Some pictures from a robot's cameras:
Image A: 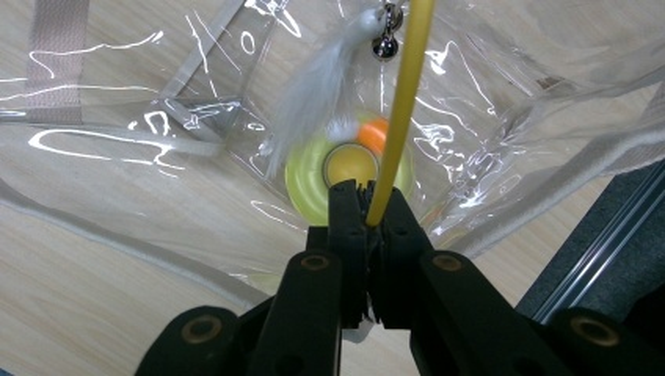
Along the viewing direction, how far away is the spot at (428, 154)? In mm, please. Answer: 281 millimetres
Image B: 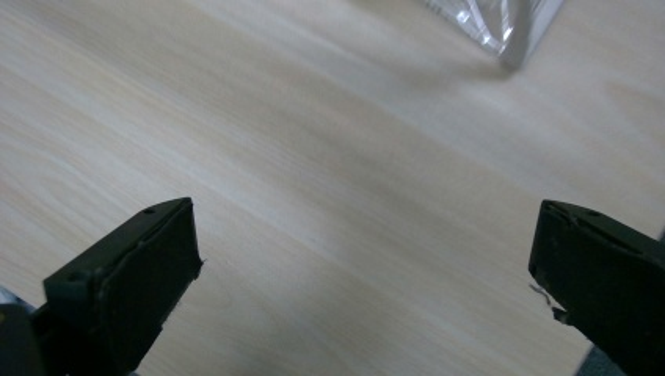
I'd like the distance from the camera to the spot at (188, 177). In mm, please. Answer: 187 millimetres
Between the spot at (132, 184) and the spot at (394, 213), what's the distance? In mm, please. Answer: 146 millimetres
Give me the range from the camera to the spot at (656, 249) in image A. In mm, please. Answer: 1004 millimetres
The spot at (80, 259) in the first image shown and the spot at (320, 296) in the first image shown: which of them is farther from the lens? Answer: the spot at (80, 259) in the first image shown
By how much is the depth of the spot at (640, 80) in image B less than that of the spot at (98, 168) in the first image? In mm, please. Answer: 96 millimetres
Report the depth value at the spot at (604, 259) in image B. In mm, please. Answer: 68 millimetres
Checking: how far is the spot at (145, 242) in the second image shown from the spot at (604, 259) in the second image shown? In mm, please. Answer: 92 millimetres
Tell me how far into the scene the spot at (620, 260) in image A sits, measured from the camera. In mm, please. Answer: 1001 millimetres
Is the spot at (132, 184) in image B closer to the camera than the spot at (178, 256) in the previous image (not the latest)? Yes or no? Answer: yes
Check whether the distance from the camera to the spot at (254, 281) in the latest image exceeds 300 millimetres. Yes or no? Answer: no
